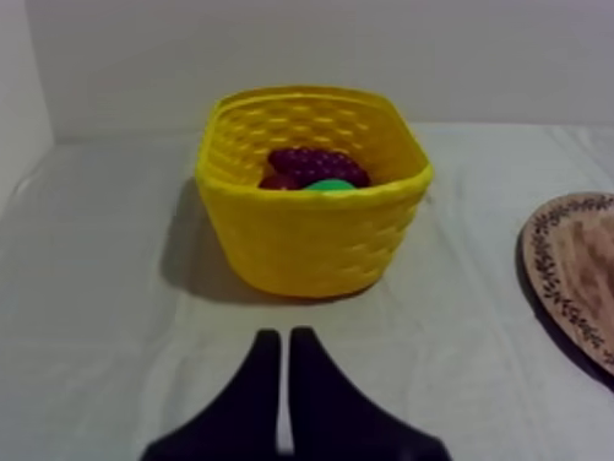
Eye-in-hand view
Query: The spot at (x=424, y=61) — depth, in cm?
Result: It's about 64.2 centimetres away.
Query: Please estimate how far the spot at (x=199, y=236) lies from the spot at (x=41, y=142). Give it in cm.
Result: My estimate is 35.4 centimetres.
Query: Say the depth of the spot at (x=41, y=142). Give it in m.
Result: Somewhere near 0.622 metres.
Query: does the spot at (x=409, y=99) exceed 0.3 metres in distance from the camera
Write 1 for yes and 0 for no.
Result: 1
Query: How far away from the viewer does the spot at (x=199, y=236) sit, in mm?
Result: 470 millimetres or so.
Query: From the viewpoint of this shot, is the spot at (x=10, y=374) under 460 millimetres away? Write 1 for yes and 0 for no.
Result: 1
